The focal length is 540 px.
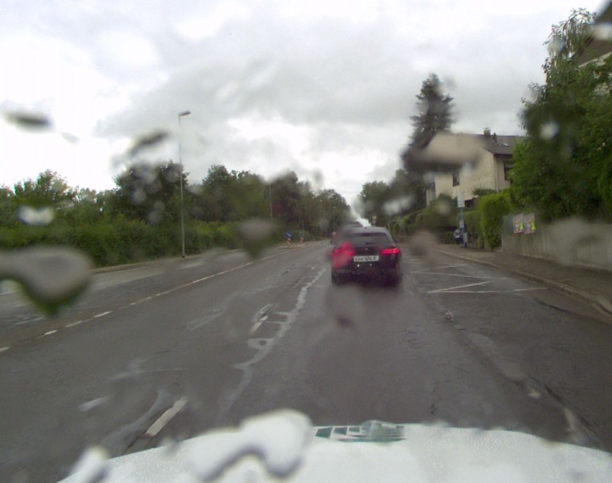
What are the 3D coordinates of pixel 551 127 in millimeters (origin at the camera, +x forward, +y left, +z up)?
(14085, -6740, 3075)

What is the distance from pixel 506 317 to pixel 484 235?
1906cm

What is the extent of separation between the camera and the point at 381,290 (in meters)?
13.1

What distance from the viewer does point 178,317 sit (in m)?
9.68

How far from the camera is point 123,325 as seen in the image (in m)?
9.00

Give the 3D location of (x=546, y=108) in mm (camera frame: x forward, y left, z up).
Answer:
(14292, -6696, 3628)

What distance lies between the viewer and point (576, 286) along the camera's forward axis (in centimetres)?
1065

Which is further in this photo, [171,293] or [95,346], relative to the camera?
[171,293]

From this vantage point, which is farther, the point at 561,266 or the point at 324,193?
the point at 561,266

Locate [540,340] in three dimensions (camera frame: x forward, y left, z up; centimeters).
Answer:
(648, -292, -120)

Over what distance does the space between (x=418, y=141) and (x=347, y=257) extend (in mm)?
48612

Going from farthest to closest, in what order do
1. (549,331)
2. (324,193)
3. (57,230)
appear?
(57,230) > (324,193) > (549,331)

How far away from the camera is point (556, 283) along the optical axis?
11.9 meters

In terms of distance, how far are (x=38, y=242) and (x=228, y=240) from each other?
30617mm

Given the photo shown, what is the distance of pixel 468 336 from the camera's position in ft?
22.9

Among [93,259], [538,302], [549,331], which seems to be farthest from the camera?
[93,259]

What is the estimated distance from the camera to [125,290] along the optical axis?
15.5m

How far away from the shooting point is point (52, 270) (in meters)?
28.0

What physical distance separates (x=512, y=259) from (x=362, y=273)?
8547 mm

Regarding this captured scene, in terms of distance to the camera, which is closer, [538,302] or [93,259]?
[538,302]

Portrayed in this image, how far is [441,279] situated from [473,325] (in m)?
6.37

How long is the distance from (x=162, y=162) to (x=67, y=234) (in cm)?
1149

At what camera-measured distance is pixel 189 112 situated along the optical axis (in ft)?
129
